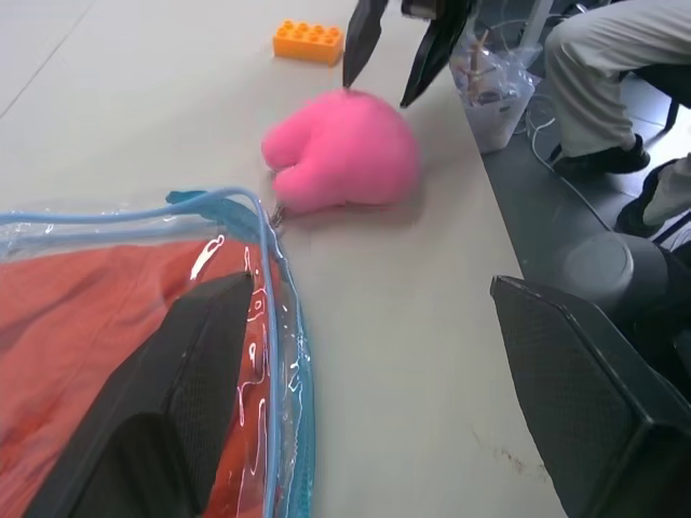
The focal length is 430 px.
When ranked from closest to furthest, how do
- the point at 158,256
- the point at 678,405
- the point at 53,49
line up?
the point at 678,405, the point at 158,256, the point at 53,49

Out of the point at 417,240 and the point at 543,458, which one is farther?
the point at 417,240

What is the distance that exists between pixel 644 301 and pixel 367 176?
0.27 meters

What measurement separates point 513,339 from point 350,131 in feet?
0.63

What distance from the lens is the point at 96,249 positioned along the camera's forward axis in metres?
0.25

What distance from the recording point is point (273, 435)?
18.5 centimetres

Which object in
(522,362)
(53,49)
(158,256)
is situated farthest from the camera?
(53,49)

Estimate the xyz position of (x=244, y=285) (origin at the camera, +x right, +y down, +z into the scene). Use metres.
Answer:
(-0.023, 0.006, 0.098)

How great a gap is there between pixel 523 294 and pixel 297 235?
194 mm

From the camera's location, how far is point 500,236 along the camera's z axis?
27.5 centimetres

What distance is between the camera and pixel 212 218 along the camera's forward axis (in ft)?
0.88

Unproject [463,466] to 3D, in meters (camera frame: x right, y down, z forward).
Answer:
(0.053, 0.093, 0.190)

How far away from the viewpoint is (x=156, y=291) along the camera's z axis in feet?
0.74

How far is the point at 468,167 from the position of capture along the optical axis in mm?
313

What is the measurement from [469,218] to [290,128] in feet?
0.43

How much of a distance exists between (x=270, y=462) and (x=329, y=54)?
1.187 feet

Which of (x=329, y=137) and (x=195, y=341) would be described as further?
(x=329, y=137)

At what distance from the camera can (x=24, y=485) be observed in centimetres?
17.1

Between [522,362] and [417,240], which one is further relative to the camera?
[417,240]

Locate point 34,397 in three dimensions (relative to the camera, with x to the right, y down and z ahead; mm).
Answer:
(-140, 62, 189)

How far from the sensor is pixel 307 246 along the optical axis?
264 millimetres

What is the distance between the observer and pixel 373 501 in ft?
0.59

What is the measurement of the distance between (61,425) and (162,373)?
0.17 m
